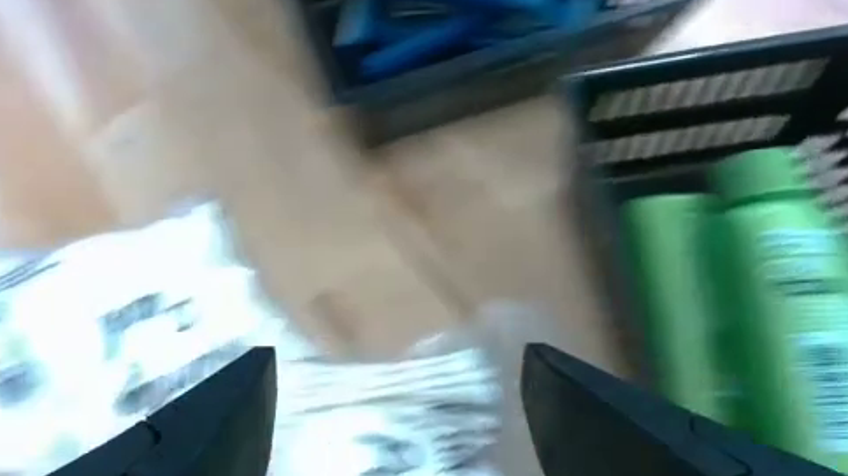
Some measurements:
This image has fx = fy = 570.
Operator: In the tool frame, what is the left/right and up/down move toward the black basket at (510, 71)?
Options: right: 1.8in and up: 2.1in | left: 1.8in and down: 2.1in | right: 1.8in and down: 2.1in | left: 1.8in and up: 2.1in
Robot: right: 1.8in and up: 2.1in
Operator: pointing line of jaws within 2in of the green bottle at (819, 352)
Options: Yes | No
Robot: No
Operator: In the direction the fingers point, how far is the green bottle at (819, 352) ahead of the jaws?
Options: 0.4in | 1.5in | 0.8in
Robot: 1.5in
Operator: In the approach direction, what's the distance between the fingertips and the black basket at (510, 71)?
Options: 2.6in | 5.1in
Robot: 5.1in
